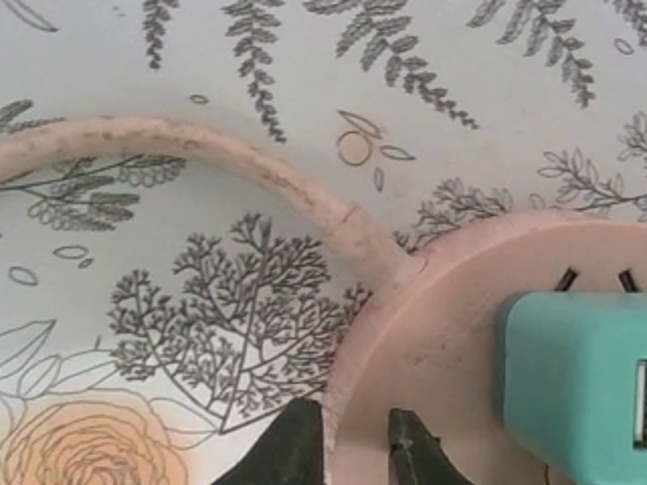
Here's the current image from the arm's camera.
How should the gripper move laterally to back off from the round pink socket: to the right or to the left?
Left

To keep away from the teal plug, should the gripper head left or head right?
Left

